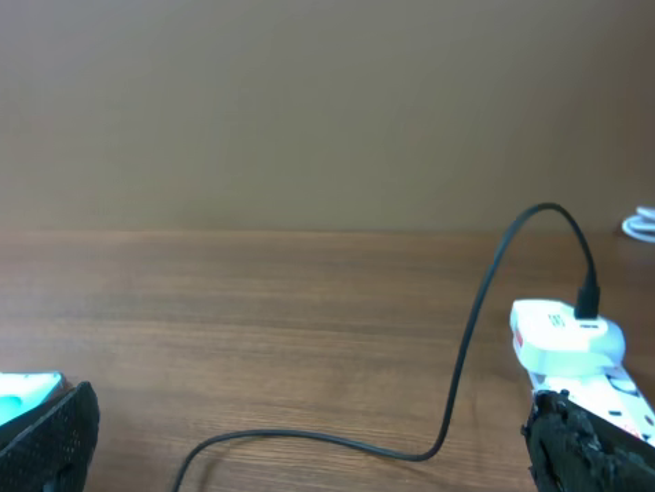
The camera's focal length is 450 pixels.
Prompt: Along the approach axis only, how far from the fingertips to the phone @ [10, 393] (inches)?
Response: Still 8.1in.

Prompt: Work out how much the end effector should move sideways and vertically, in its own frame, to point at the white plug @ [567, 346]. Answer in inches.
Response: You'd move 7.1in right and 4.9in down.

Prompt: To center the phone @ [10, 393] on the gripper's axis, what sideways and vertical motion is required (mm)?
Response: Go 249mm left and 188mm down.

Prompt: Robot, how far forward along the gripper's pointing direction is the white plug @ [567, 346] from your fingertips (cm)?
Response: About 18.8cm along the axis.

